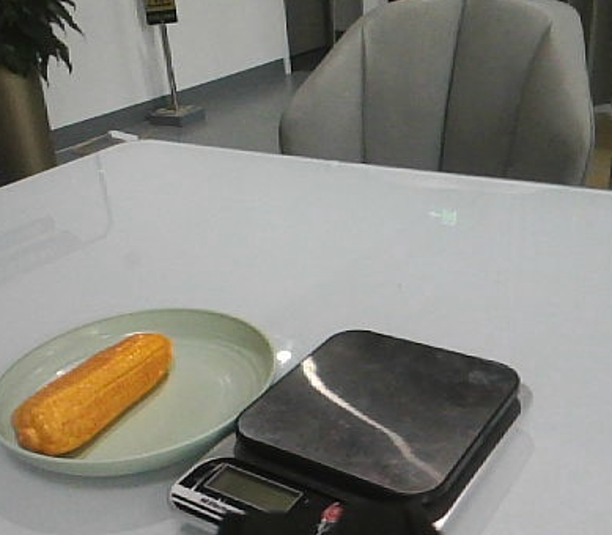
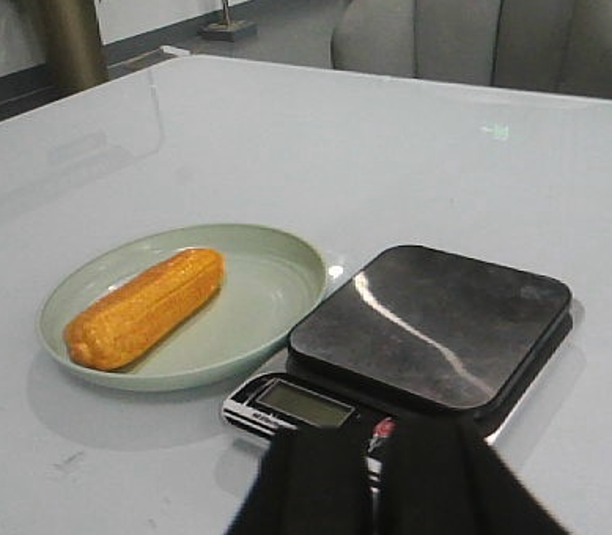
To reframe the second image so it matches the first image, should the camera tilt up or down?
Up
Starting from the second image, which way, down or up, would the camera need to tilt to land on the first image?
Up
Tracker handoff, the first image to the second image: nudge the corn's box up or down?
Up
